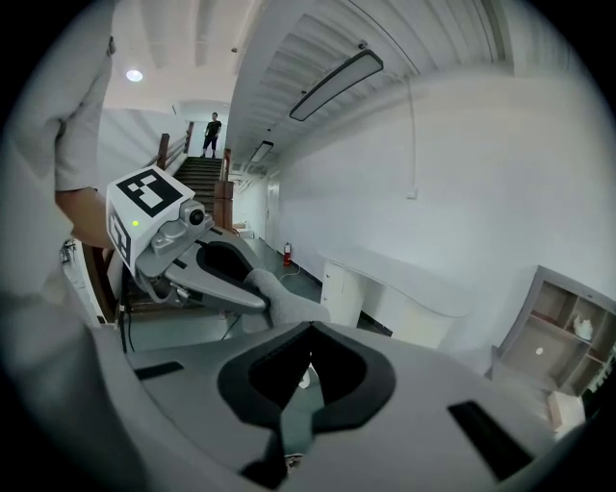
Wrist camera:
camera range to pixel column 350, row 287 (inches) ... 45.5
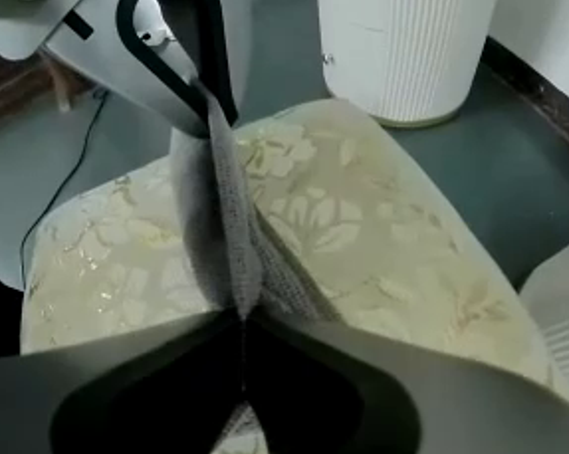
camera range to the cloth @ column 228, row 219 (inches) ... 5.3
